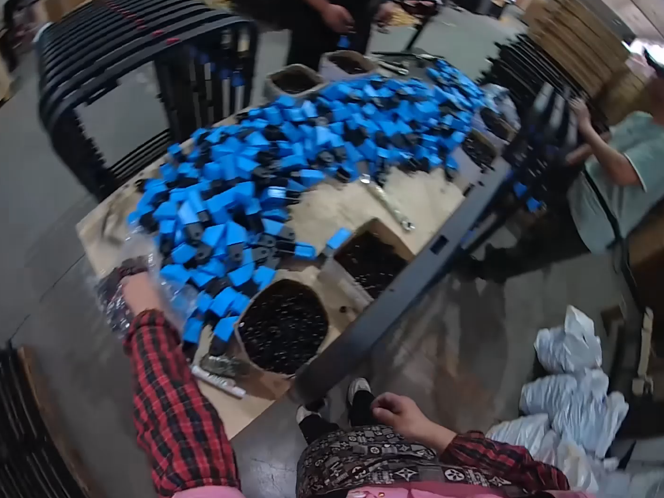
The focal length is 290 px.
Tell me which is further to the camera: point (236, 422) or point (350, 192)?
point (350, 192)

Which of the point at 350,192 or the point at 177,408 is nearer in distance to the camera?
the point at 177,408

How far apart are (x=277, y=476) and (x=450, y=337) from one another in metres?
1.094

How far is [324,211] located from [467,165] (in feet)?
1.422

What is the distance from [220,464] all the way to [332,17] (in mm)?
1287

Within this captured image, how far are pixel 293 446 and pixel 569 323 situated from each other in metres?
1.677

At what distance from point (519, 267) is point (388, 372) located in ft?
3.344

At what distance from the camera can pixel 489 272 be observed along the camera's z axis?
58.83 inches

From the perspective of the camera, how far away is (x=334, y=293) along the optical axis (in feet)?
1.876

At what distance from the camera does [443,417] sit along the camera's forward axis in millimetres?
1279

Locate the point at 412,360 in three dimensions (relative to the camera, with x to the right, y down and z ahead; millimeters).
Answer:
(397, 537, 1298)

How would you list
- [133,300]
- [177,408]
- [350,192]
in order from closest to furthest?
[177,408], [133,300], [350,192]

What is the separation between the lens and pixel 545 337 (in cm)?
145.0

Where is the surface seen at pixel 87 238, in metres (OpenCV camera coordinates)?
(-0.562, -0.034, 0.492)

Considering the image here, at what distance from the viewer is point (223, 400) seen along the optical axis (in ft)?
1.491

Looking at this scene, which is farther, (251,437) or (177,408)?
(251,437)

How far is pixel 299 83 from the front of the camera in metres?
0.728

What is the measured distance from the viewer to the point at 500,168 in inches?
14.47

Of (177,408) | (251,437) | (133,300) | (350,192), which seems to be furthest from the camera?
(251,437)

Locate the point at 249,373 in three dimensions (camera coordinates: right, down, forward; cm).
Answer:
(-14.9, 22.7, 47.8)

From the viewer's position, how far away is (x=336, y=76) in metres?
0.761

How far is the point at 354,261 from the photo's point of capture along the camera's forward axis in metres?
0.600

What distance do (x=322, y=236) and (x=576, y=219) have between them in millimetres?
1011
